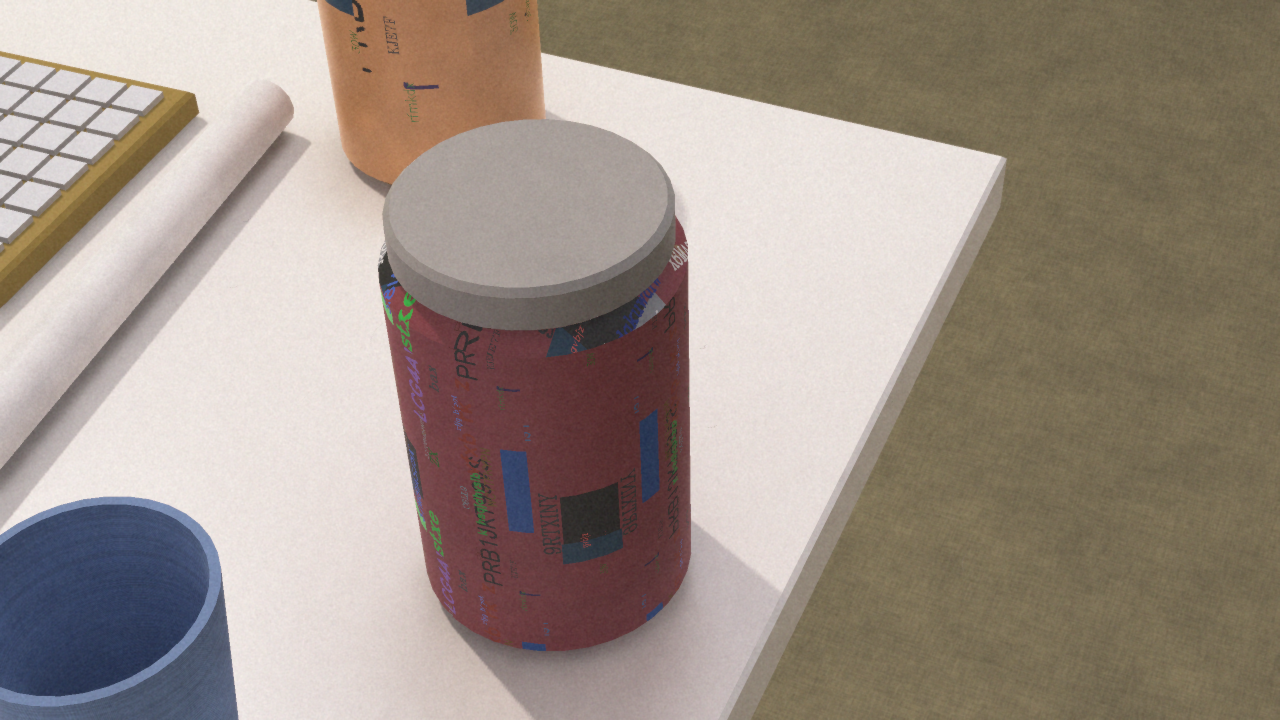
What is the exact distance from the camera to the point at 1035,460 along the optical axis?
1532 mm

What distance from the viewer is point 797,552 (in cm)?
58.1

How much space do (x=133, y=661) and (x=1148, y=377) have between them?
1265 mm

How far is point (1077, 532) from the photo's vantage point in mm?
1468

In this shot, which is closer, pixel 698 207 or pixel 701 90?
pixel 698 207

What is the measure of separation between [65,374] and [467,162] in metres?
0.221

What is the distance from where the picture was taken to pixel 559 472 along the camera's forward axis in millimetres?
492

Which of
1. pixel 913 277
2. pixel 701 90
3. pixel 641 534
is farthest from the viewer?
pixel 701 90

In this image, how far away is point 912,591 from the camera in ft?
4.676

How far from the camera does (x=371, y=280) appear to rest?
2.275 feet

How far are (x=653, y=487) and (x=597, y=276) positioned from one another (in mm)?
86

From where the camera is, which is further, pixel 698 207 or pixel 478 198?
pixel 698 207

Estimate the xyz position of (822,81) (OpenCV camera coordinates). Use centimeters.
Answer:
(20.8, -31.8, 198.7)

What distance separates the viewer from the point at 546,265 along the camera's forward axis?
1.508 ft

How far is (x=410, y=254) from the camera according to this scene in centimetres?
46.5

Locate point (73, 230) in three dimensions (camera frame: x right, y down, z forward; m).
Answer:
(-0.233, -0.053, 0.716)

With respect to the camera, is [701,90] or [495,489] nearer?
[495,489]

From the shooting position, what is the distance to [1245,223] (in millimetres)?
1773

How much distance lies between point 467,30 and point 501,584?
0.826 ft

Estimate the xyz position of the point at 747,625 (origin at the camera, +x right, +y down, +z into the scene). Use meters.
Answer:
(0.034, 0.085, 0.558)

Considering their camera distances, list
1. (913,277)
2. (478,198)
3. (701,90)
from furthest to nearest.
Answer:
(701,90), (913,277), (478,198)

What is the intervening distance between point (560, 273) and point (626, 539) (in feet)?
0.332

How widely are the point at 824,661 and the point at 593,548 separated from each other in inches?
35.09
